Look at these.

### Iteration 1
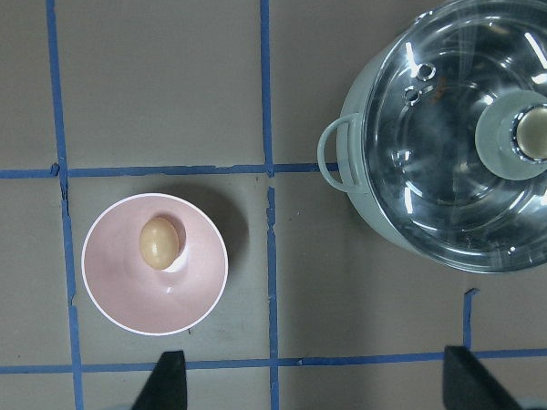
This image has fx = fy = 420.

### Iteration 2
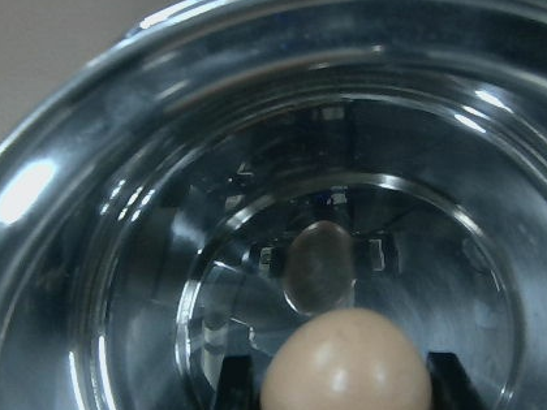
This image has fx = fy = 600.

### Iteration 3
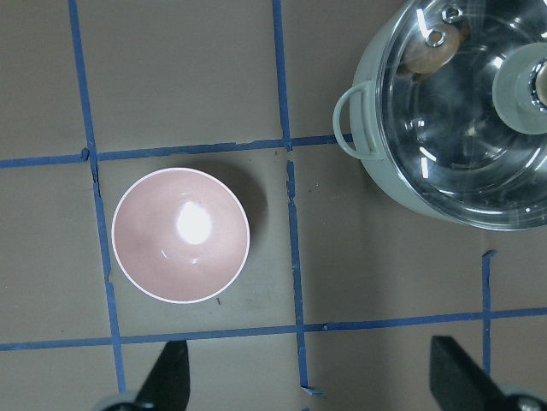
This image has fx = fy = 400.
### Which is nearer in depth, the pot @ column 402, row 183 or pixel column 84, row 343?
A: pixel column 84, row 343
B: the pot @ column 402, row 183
B: the pot @ column 402, row 183

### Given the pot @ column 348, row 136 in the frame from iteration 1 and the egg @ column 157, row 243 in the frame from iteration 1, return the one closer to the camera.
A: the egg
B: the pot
B: the pot

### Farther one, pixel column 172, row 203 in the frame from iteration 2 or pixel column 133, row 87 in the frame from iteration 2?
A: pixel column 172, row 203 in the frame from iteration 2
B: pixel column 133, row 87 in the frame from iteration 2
A: pixel column 172, row 203 in the frame from iteration 2

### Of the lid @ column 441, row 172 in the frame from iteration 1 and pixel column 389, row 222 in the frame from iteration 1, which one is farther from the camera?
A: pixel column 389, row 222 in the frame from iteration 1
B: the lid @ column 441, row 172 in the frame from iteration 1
B: the lid @ column 441, row 172 in the frame from iteration 1

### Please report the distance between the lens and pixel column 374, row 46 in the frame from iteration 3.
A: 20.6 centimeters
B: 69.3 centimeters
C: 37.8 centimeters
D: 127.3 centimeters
C: 37.8 centimeters

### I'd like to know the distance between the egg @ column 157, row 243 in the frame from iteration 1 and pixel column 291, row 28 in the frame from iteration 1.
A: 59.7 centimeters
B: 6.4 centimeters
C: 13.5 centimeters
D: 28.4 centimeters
D: 28.4 centimeters

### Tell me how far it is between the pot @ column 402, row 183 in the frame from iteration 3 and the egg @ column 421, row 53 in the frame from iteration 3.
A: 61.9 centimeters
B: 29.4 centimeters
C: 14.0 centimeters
C: 14.0 centimeters

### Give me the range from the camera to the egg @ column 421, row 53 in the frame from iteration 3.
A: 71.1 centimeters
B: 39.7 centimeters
B: 39.7 centimeters

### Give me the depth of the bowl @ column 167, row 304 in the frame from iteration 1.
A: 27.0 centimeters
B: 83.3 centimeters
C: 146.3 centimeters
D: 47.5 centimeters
D: 47.5 centimeters

